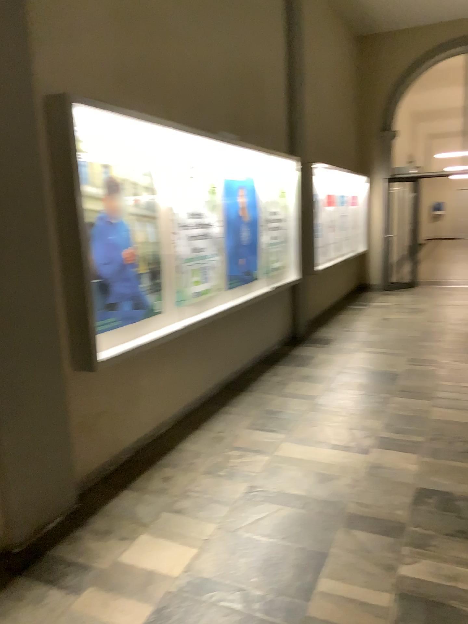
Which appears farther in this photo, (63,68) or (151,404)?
(151,404)

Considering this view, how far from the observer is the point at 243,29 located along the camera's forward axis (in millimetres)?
4738

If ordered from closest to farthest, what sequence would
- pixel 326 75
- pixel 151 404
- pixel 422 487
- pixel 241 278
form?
1. pixel 326 75
2. pixel 422 487
3. pixel 151 404
4. pixel 241 278

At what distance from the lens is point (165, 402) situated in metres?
3.81

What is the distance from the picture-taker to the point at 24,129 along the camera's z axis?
2.42m

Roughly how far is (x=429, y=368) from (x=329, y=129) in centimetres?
323

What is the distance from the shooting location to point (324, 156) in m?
2.39

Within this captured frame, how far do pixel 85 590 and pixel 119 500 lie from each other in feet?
2.34

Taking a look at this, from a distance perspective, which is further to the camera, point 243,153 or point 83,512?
point 243,153

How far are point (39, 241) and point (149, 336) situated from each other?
46.2 inches

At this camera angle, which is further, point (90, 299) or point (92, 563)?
point (90, 299)

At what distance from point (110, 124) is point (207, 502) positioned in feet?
7.26

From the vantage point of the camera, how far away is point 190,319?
3.99 m

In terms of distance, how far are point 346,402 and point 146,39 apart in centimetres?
309

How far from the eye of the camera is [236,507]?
2.81 m

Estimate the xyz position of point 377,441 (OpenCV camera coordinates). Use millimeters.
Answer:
(988, 928, 3527)

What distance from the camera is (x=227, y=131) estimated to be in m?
4.50

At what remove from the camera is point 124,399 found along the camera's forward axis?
3.32 metres

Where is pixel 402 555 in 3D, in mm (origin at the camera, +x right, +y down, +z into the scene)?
(771, 1142, 2355)

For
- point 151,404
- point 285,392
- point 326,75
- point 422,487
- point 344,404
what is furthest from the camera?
point 285,392

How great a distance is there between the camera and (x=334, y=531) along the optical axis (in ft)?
8.40

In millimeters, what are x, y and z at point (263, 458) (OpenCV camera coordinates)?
(197, 997, 3365)

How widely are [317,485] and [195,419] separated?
133 centimetres
